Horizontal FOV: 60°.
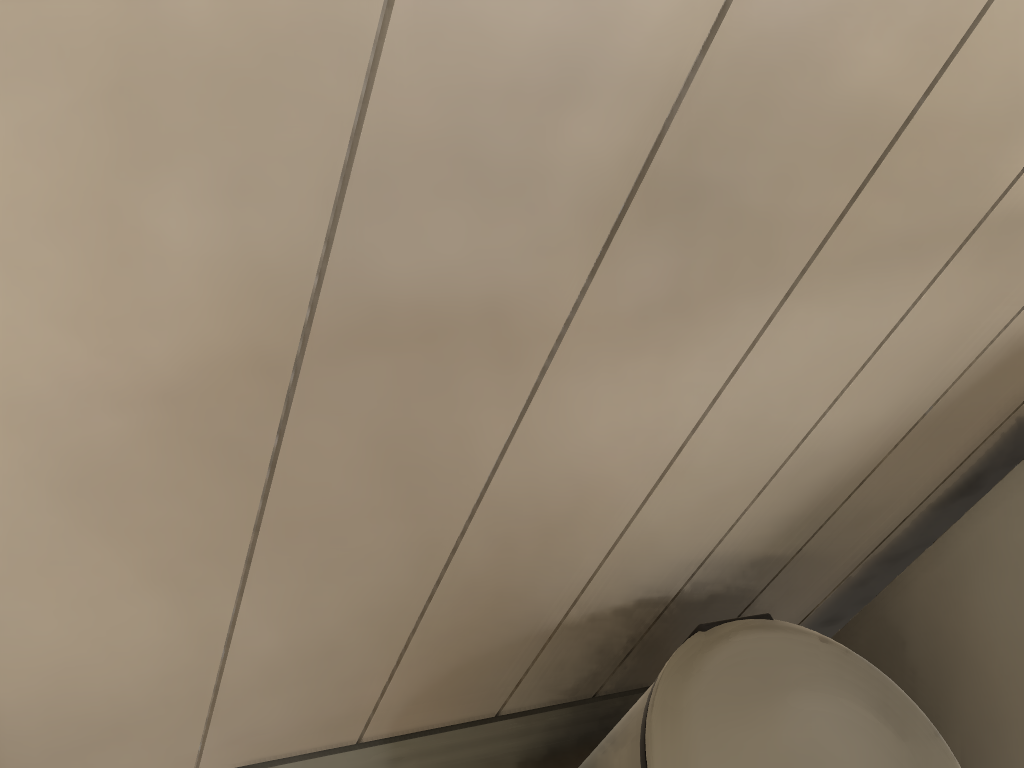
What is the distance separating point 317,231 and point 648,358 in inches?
8.04

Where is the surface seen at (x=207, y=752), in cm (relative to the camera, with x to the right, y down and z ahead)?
(-22.2, 26.8, 64.9)

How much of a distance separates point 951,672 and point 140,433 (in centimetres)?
66.6

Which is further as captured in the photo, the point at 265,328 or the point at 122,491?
the point at 122,491

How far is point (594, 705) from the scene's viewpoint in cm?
83.3

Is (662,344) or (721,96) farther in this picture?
(662,344)

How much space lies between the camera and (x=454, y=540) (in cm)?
54.9

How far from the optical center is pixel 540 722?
2.652 feet

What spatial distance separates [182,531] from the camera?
45.4 cm

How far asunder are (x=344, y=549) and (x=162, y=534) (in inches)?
4.12

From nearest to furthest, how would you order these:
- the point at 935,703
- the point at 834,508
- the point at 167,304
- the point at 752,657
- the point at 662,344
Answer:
1. the point at 167,304
2. the point at 662,344
3. the point at 752,657
4. the point at 834,508
5. the point at 935,703

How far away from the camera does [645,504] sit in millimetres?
596

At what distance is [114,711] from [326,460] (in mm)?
255

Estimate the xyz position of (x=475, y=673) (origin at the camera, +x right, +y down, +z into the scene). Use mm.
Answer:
(-29, 229, 706)

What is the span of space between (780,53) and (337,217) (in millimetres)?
189

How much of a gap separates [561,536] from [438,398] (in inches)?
7.33

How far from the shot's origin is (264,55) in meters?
0.290

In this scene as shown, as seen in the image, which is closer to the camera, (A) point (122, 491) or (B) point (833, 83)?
(B) point (833, 83)

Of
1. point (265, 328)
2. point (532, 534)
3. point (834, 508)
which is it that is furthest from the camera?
point (834, 508)

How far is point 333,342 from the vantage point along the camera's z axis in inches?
15.48

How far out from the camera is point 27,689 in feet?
1.679

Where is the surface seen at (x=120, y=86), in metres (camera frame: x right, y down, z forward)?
(-0.124, -0.094, 0.282)

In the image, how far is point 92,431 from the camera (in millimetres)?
384
